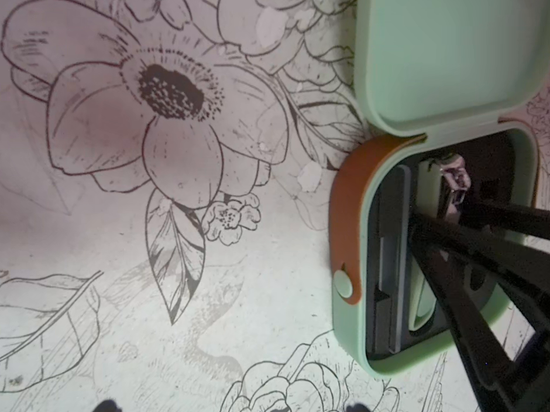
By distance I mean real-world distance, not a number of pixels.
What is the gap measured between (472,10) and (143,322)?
0.176 m

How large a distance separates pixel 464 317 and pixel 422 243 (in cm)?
3.2

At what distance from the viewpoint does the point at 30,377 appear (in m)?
0.131

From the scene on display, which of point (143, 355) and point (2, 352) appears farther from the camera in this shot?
point (143, 355)

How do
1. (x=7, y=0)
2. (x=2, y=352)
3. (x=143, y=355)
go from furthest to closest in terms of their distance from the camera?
(x=143, y=355)
(x=2, y=352)
(x=7, y=0)

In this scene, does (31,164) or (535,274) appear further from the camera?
(535,274)

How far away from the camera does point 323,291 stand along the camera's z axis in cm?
18.6

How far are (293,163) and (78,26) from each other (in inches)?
3.48

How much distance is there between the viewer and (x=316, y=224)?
0.174m

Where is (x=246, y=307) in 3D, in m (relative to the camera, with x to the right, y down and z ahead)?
(-0.013, 0.041, 0.168)

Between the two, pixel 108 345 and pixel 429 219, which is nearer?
pixel 108 345

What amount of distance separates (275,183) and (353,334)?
0.077 m

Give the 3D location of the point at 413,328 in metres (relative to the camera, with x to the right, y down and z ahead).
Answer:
(0.068, 0.057, 0.206)

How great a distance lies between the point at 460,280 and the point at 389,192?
4.6 centimetres

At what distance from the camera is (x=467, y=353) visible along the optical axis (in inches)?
6.45

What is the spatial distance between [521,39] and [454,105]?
0.046m

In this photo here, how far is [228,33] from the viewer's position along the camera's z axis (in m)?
0.134

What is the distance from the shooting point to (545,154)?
23.7 cm

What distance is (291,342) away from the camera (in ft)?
0.609

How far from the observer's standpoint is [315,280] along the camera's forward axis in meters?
0.183

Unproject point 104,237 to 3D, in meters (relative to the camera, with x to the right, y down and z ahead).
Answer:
(-0.060, 0.010, 0.131)

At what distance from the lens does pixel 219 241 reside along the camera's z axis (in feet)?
0.502

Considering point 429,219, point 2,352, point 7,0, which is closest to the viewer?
point 7,0
